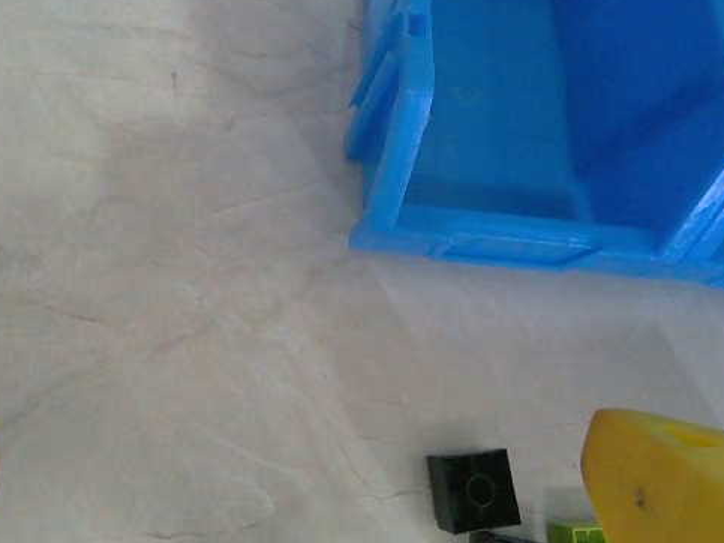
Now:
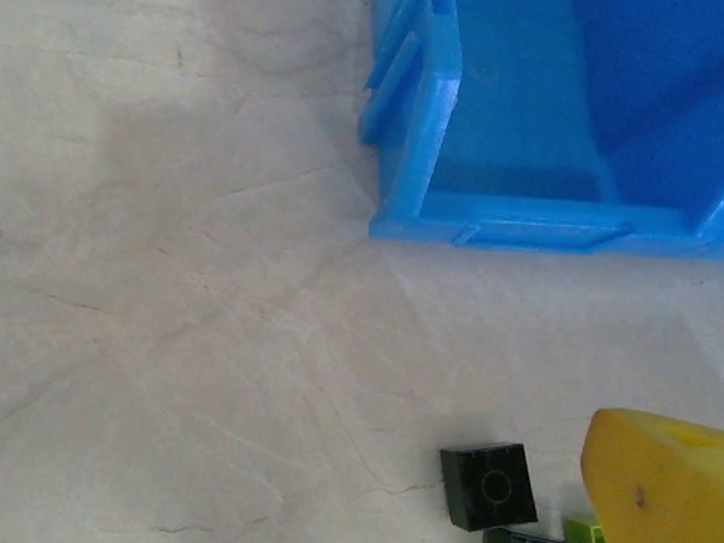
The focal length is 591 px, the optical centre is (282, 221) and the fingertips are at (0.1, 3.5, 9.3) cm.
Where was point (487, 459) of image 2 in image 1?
[472, 464]
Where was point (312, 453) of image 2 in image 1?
[303, 460]
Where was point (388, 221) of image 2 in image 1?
[366, 232]
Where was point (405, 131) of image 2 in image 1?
[383, 146]
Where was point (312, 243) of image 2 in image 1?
[302, 257]
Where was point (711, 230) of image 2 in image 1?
[677, 250]
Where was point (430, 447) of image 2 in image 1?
[417, 454]
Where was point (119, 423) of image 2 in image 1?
[115, 431]
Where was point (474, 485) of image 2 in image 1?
[460, 488]
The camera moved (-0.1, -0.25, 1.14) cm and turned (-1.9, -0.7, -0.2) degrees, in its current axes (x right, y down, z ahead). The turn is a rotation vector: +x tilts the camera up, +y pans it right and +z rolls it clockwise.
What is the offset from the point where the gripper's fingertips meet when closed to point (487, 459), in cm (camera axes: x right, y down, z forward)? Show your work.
Match in image 1: (472, 464)
Lens distortion: small
Corrected for the turn = (472, 464) rotated by (1.9, 0.7, 0.2) degrees = (477, 443)
Parallax in y = 443 - 459 = -16 px
Pixels from centre = 443 - 221 = 222 px
Depth = (focal length * move down - pixels from centre * move ahead) / parallax = (591 * (-0.25) - 222 * 1.14) / (-16) = (-147.75 - 253.08) / (-16) = -400.83 / (-16) = 25.1 cm
Right of the camera = (x - centre x) * depth / focal length = (487 - 282) * 25.1 / 591 = 8.7 cm
Down from the camera = (y - centre y) * depth / focal length = (459 - 221) * 25.1 / 591 = 10.1 cm
From the fingertips = (right, down, depth) - fingertips = (8.7, 10.1, 25.1) - (0.1, 3.5, 9.3) = (8.6, 6.6, 15.8) cm
Between the fingers? no
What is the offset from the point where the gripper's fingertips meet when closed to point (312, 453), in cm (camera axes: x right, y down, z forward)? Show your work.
Match in image 1: (303, 460)
Lens distortion: small
Corrected for the turn = (303, 460) rotated by (1.9, 0.7, 0.2) degrees = (309, 438)
Parallax in y = 438 - 453 = -15 px
Pixels from centre = 438 - 221 = 217 px
Depth = (focal length * move down - pixels from centre * move ahead) / parallax = (591 * (-0.25) - 217 * 1.14) / (-15) = (-147.75 - 247.38) / (-15) = -395.13 / (-15) = 26.3 cm
Right of the camera = (x - centre x) * depth / focal length = (312 - 282) * 26.3 / 591 = 1.3 cm
Down from the camera = (y - centre y) * depth / focal length = (453 - 221) * 26.3 / 591 = 10.3 cm
From the fingertips = (right, down, depth) - fingertips = (1.3, 10.3, 26.3) - (0.1, 3.5, 9.3) = (1.2, 6.8, 17.0) cm
Between the fingers? no
